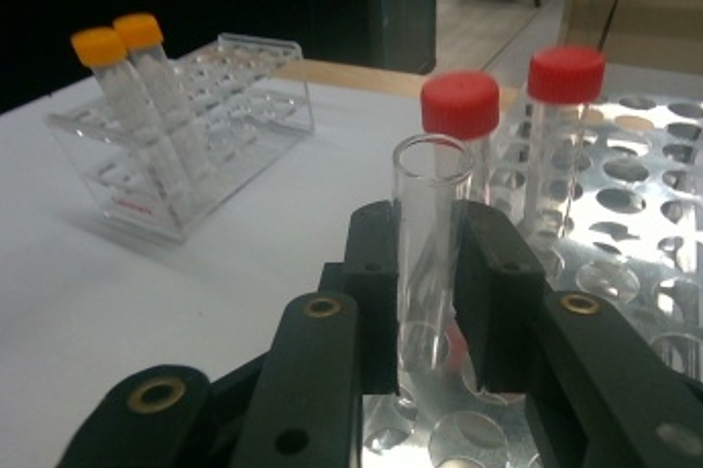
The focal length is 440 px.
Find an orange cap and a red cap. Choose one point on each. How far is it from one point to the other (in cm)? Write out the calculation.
Orange cap: pixel (96, 43), depth ≈ 21.1 cm
Red cap: pixel (461, 92), depth ≈ 11.5 cm
Gap in the image plane ≈ 17.0 cm
Depth gap = 21.1 - 11.5 = 9.6 cm
Distance = √(gap in the image plane² + depth gap²) = √(17.0² + 9.6²) = 19.5 cm
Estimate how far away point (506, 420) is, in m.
0.112
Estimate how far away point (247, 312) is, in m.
0.238
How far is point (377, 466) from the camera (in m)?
0.107
